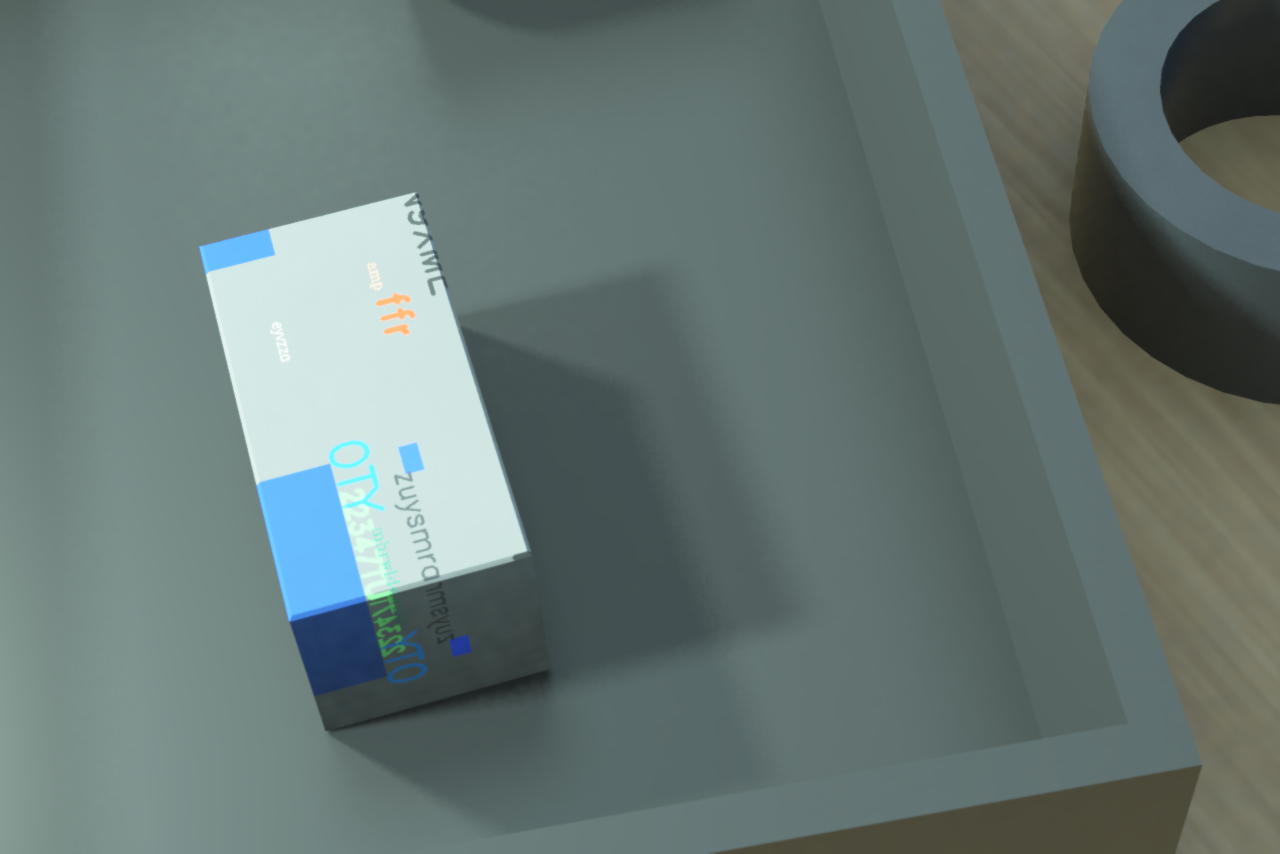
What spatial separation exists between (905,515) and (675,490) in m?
0.053

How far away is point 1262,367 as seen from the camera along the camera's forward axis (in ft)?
1.837

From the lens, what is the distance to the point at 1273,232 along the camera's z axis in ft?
1.766

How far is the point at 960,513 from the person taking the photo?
21.77 inches

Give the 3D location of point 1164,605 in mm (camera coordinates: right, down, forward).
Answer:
(117, 40, 540)

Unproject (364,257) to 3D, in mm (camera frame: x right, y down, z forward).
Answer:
(-62, -38, 542)

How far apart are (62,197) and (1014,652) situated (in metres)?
0.270

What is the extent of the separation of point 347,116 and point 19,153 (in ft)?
0.282

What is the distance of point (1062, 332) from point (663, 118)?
0.392 ft

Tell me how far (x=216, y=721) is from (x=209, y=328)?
110mm

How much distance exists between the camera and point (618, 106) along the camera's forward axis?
630 millimetres

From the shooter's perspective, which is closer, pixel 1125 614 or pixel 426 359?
pixel 1125 614

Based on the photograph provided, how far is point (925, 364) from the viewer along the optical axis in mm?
578

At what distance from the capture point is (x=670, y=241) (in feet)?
1.979

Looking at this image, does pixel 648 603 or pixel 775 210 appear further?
pixel 775 210

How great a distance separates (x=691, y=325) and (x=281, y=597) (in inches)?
4.72

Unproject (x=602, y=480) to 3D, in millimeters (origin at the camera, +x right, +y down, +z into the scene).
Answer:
(-9, 12, 563)

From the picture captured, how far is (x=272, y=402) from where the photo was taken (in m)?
0.520

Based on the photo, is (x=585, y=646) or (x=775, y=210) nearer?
(x=585, y=646)

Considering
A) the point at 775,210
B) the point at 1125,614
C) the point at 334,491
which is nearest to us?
the point at 1125,614

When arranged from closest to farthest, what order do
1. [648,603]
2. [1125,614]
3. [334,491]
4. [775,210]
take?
1. [1125,614]
2. [334,491]
3. [648,603]
4. [775,210]

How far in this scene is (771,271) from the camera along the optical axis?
596mm

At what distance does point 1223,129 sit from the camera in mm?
620
